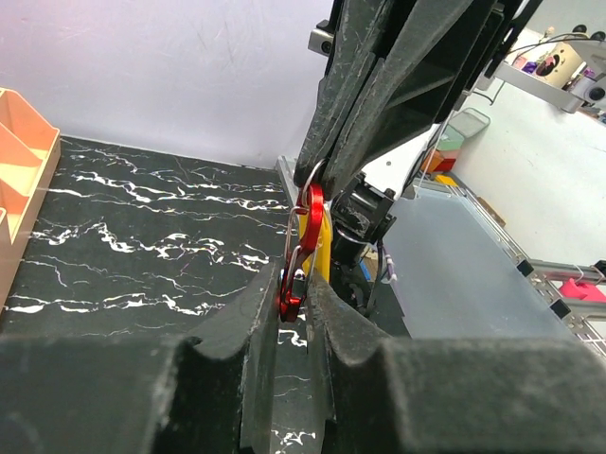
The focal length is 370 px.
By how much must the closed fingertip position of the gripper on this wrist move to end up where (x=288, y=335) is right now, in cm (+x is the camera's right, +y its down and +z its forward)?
(-0.8, 11.2, 31.0)

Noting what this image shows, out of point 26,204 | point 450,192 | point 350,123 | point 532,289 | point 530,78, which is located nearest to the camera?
point 350,123

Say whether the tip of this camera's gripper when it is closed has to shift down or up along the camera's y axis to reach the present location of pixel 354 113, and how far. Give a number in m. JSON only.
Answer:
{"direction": "up", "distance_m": 0.056}

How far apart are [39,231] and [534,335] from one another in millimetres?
772

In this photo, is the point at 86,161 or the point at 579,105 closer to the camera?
the point at 86,161

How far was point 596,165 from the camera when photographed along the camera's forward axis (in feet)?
6.683

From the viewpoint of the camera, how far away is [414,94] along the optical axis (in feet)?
0.463

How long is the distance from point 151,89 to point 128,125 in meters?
0.083

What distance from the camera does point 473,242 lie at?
32.37 inches

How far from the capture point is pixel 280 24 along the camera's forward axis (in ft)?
1.978

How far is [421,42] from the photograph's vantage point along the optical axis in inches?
4.58

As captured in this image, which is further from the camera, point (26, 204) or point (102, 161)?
point (102, 161)

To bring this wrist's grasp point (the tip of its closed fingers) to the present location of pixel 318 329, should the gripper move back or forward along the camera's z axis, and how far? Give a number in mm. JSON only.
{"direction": "back", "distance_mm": 64}

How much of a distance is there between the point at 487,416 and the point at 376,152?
0.127 meters

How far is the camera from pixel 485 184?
8.829 feet

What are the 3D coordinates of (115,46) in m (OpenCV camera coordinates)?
(-0.282, -0.287, 0.575)

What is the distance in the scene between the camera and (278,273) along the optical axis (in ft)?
0.445

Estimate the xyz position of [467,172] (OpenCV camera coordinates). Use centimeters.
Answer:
(132.6, -44.1, 285.9)

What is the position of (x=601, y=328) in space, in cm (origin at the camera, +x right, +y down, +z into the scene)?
(59.8, 19.4, 71.7)

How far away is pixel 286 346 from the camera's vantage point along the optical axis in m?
0.446

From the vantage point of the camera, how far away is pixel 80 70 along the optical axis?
23.10 inches

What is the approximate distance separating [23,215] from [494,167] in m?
2.856

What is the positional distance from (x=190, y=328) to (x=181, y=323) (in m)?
0.012

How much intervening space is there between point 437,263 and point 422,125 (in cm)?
59.2

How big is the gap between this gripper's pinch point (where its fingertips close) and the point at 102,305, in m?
0.336

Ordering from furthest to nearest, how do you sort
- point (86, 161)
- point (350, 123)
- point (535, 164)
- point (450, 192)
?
point (535, 164), point (450, 192), point (86, 161), point (350, 123)

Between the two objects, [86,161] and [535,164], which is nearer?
[86,161]
